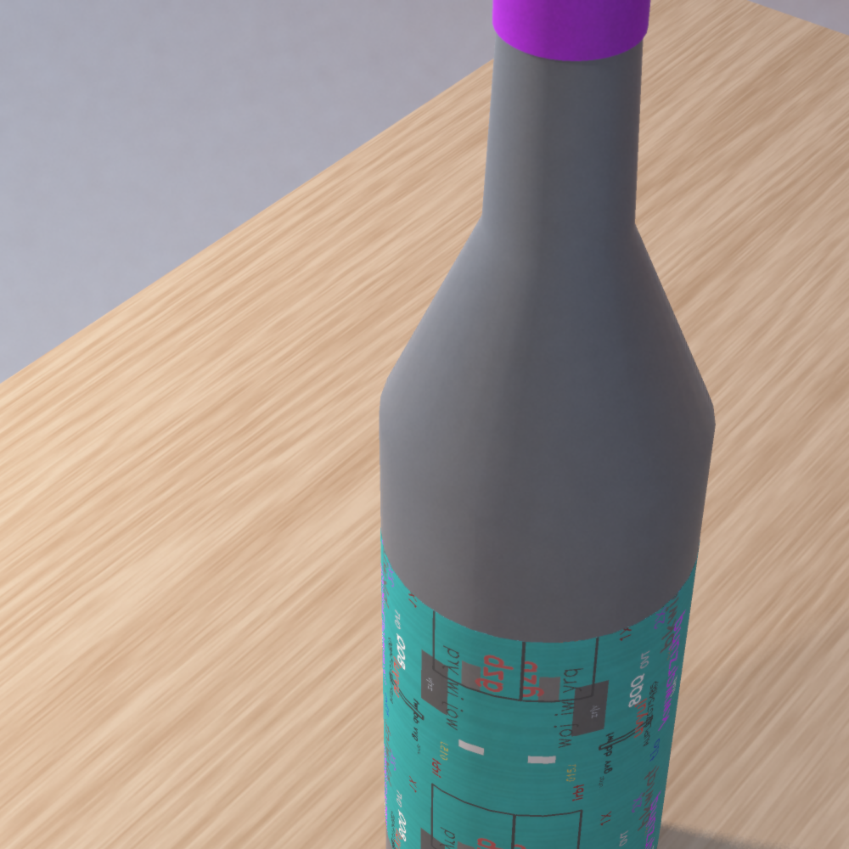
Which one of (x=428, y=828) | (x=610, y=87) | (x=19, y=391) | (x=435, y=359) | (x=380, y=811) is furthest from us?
(x=19, y=391)

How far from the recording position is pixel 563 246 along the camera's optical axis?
1.233ft

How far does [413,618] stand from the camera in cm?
43.6

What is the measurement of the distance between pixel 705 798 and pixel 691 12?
497 mm

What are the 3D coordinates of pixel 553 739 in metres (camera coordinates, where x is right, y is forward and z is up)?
(0.030, 0.441, -0.074)

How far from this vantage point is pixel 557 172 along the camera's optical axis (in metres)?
0.365

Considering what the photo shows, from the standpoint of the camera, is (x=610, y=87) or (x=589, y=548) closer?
(x=610, y=87)

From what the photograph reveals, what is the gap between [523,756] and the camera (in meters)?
0.445

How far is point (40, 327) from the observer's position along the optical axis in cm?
227.6

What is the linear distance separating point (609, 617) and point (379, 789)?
0.181 meters

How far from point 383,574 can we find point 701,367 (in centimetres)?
31.2

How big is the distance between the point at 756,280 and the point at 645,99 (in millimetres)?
147

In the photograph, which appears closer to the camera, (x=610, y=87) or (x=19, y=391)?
(x=610, y=87)

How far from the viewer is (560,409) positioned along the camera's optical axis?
0.388 meters

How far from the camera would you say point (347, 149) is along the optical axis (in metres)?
2.579

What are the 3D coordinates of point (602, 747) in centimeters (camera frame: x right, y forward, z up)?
(4.2, 44.8, -7.7)

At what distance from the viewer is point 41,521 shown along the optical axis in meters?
0.665

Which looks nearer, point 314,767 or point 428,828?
point 428,828

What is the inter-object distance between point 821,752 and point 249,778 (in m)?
0.179

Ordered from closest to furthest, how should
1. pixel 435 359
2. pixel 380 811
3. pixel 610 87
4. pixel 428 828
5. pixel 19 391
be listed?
pixel 610 87 < pixel 435 359 < pixel 428 828 < pixel 380 811 < pixel 19 391

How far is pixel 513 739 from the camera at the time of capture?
1.450 ft

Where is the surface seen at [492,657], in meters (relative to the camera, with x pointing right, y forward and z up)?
(0.015, 0.425, -0.053)
